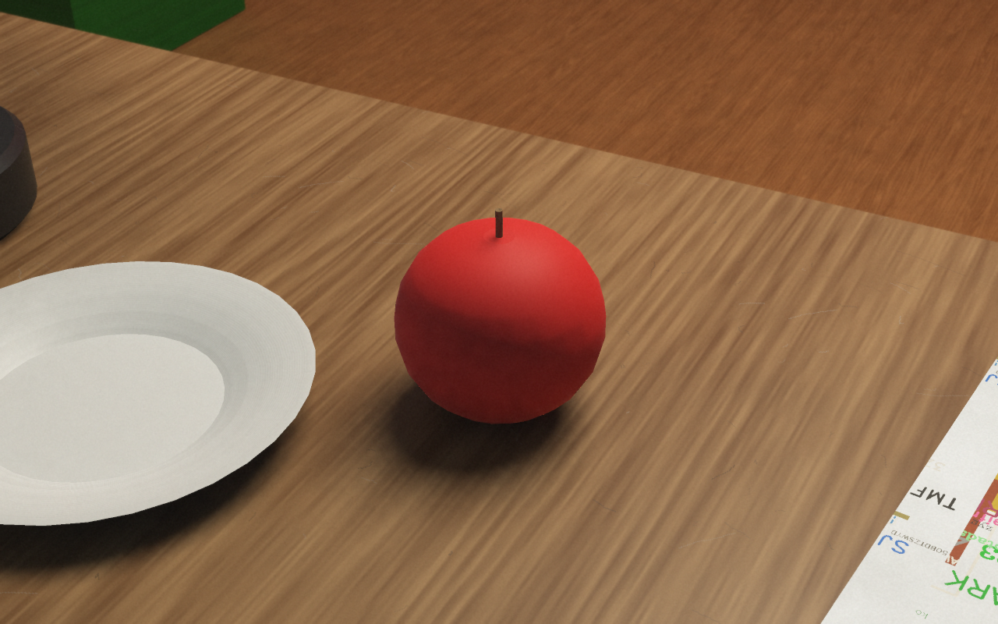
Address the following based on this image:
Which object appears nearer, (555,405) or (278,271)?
(555,405)

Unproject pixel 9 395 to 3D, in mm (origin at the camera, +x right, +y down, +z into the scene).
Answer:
(-179, 31, 513)

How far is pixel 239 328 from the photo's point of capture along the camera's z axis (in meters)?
0.54

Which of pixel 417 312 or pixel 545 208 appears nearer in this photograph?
pixel 417 312

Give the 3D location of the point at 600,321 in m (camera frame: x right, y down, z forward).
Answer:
(0.035, 0.003, 0.484)

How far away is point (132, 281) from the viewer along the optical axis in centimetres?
55.9

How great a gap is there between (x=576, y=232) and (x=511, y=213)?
33mm

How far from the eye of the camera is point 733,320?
0.56m

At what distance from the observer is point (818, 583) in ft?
1.43

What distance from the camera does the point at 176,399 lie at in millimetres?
510

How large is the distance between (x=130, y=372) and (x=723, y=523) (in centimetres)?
22.6

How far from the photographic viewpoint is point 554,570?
44.2 centimetres

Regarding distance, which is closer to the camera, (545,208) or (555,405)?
(555,405)

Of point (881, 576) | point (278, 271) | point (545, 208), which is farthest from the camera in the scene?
point (545, 208)

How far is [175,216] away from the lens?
0.63 metres

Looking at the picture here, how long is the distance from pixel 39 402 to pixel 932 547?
0.31m

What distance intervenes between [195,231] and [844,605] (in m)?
0.33

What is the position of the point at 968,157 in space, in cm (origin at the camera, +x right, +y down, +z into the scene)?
(77.5, -25.5, 231.8)

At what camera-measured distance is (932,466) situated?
0.47 m

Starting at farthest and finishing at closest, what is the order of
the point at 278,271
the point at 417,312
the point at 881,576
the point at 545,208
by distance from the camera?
1. the point at 545,208
2. the point at 278,271
3. the point at 417,312
4. the point at 881,576

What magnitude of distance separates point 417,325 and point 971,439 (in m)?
0.19

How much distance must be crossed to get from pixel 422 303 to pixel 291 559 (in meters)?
0.09

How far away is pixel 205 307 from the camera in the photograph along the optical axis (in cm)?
54.8
